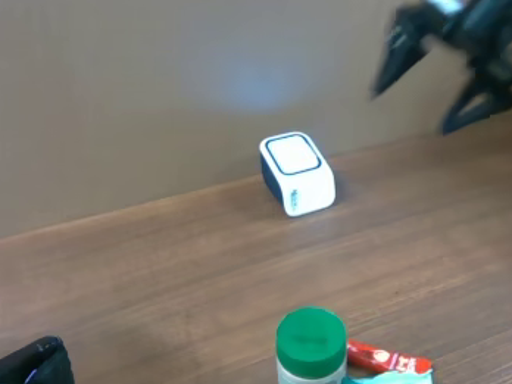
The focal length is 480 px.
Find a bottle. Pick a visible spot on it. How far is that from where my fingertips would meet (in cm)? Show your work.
Where the fingertips would meet: at (298, 362), depth ≈ 9.5 cm
Bottle: at (309, 333), depth ≈ 43.5 cm
Forward = object depth - fingertip depth = 43.5 - 9.5 = 34.0 cm
Right of the fingertips ≈ 0.7 cm
Down from the fingertips ≈ 9.4 cm
Total distance = √(forward² + right² + down²) = √(34.0² + 0.7² + 9.4²) = 35.3 cm
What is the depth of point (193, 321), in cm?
56.2
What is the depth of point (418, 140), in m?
0.95
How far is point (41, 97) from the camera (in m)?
0.65
